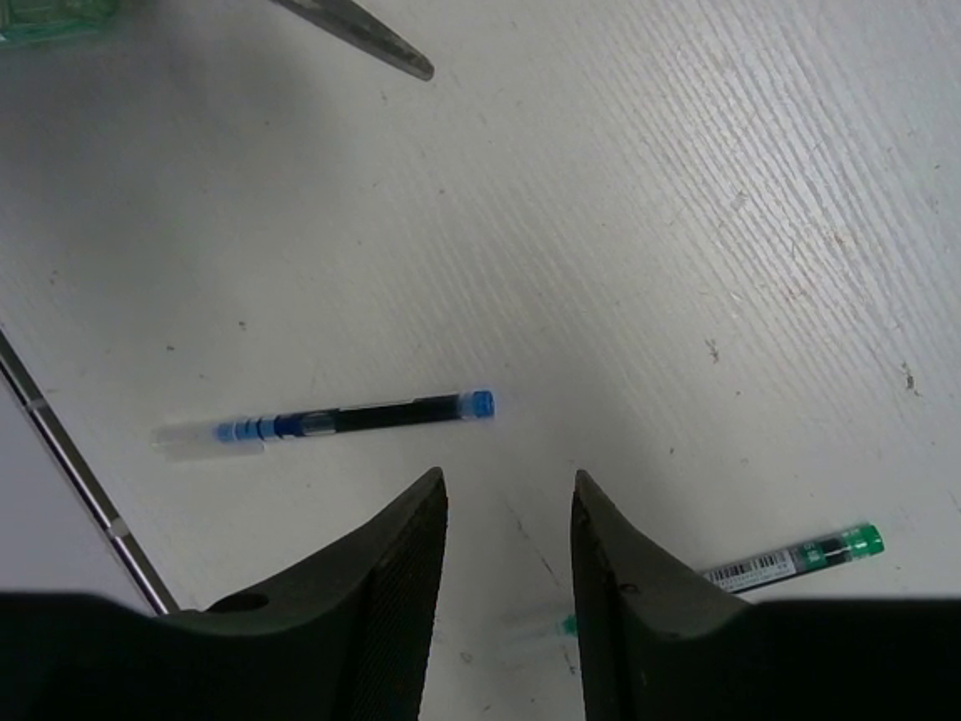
[request] The blue pen @ <335, 422> left of the gripper? Write 1 for yes and 0 for no.
[reply] 1
[request] From the tips of the fingers, how far is it to the green pen @ <794, 556> (metres)? Digits only.
[reply] 0.121
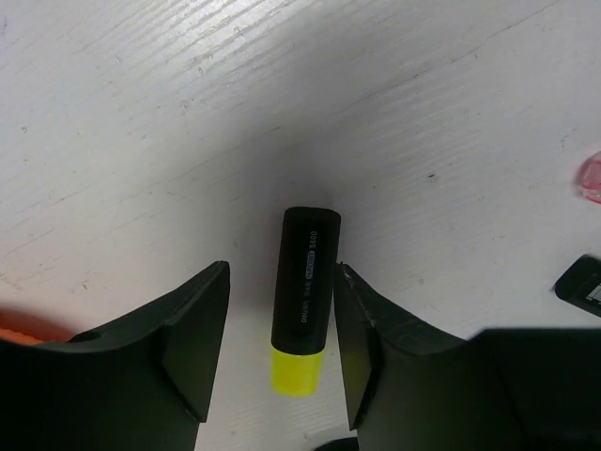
[request] The yellow marker @ <305, 301> left of the gripper? Write 1 for yes and 0 for no.
[reply] 0
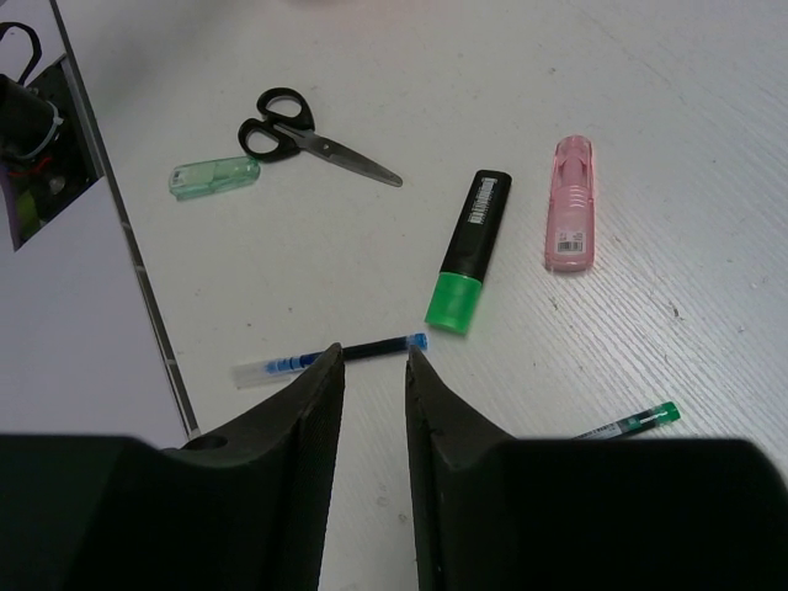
[request] The blue pen @ <277, 365> left of the gripper? Write 1 for yes and 0 for no.
[reply] 1
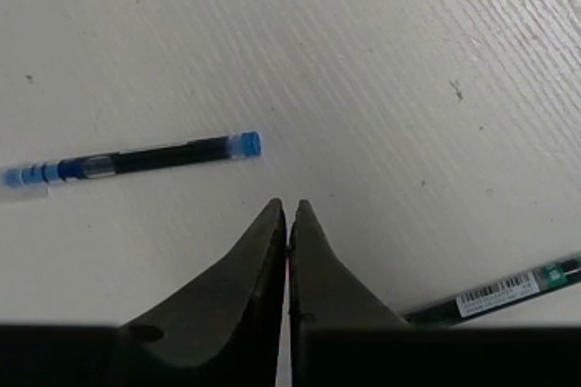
[request] The blue pen @ <100, 166> left of the gripper? Write 1 for yes and 0 for no.
[reply] 1
